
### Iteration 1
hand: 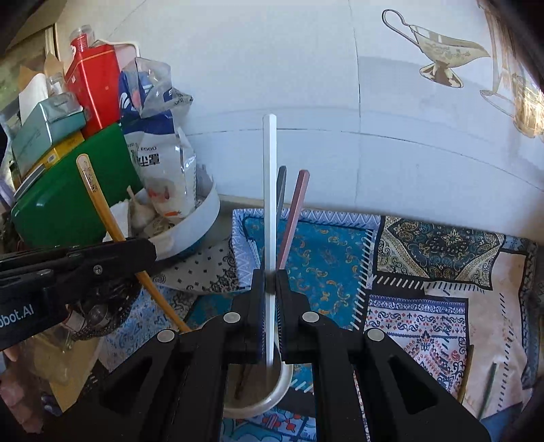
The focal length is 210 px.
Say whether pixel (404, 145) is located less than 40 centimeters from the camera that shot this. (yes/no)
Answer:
Yes
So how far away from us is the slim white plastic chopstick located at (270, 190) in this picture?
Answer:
11.1 centimeters
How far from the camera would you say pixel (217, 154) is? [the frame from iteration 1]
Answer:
33.0 centimeters

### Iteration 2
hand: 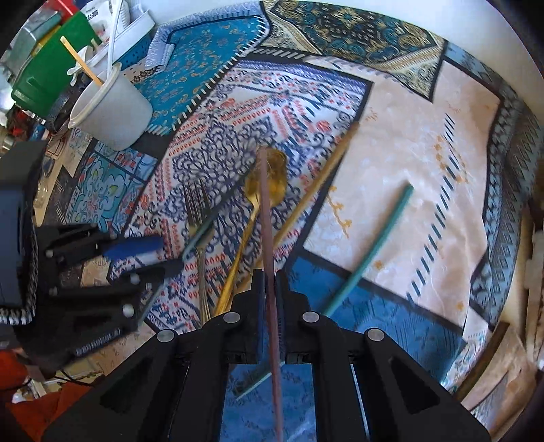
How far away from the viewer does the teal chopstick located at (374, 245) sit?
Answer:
14.2 centimeters
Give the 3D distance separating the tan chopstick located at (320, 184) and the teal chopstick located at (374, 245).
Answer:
6.3 centimeters
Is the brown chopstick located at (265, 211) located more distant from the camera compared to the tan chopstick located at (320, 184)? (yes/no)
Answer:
No
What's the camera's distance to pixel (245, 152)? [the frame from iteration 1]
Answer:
30.6 centimeters

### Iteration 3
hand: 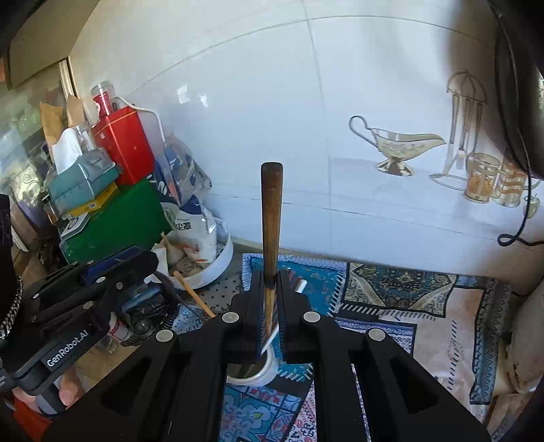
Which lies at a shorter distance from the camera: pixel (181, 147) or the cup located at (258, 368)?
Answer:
The cup located at (258, 368)
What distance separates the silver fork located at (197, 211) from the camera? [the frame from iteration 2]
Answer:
17.9 centimeters
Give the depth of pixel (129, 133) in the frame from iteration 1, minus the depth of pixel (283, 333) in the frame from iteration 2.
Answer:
15.0 centimeters

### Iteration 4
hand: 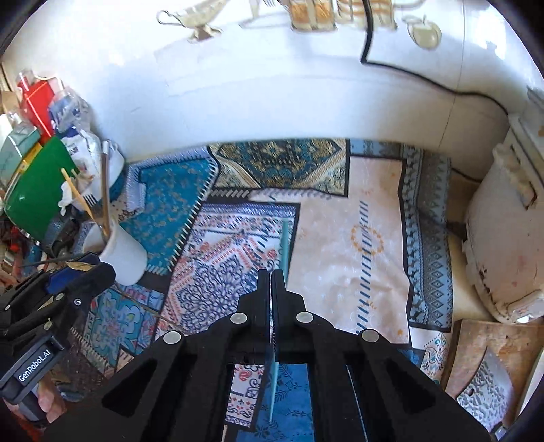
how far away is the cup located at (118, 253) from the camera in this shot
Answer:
25.3 centimeters
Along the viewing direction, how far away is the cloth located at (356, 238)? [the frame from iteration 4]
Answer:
26.6 centimeters
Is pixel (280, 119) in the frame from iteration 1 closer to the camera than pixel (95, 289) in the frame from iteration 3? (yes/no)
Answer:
No
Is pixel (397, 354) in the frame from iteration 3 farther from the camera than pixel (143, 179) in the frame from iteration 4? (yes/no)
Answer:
No
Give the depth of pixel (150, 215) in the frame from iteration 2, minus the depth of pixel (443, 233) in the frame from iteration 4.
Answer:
-5.1 centimeters
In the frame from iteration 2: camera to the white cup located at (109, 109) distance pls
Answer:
15.8 centimeters
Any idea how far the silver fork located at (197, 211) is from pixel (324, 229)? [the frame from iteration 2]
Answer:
10.9 centimeters
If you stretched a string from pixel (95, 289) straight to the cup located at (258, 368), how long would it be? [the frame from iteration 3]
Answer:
23.9 centimeters
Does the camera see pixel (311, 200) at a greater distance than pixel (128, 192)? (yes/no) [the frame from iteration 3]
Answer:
No
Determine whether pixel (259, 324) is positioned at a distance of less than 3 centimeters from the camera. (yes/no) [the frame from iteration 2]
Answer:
No
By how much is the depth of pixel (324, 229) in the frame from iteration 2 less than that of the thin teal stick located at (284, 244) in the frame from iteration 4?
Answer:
12.9 centimeters
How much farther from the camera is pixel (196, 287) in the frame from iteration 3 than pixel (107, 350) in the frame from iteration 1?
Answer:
15.1 centimeters
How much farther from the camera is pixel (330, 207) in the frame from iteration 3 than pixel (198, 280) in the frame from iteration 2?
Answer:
17.0 centimeters
